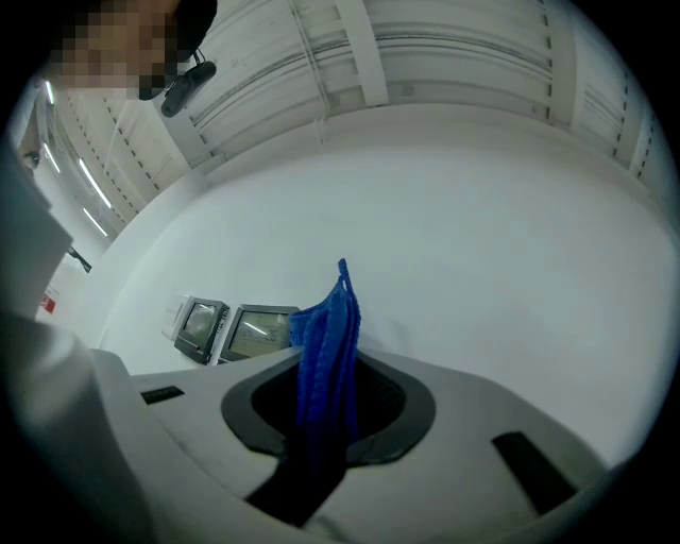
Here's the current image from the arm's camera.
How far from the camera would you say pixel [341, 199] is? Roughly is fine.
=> 276 mm
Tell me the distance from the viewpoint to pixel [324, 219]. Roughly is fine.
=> 248 mm
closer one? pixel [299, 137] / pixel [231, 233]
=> pixel [231, 233]
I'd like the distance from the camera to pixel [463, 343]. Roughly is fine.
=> 101 mm
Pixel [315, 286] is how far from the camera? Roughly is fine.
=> 171 mm
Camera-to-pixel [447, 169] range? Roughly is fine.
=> 247 mm
